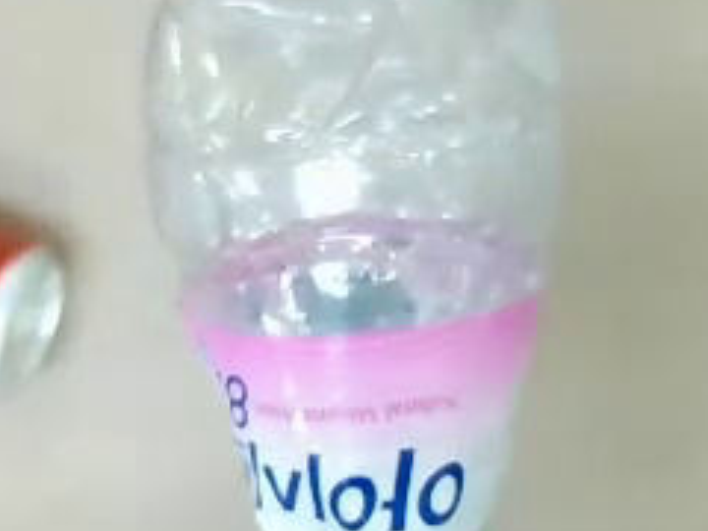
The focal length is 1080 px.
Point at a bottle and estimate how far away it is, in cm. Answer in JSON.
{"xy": [355, 107], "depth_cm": 10.2}
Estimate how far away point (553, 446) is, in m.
0.357
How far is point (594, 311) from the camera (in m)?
0.350
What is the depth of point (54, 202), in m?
0.369
